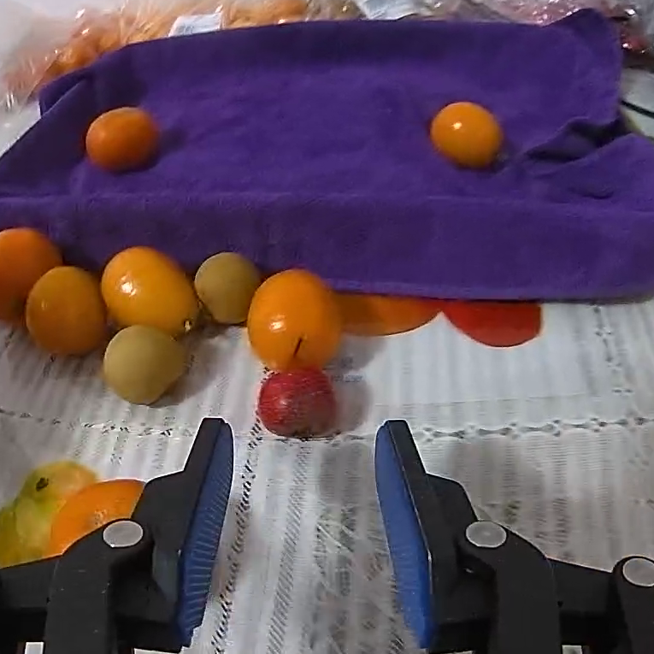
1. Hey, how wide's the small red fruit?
Around 2.4 centimeters
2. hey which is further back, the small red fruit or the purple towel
The purple towel
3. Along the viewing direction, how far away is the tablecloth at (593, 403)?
Around 15.2 centimeters
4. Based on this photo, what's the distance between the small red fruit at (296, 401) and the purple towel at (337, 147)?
Around 16.0 centimeters
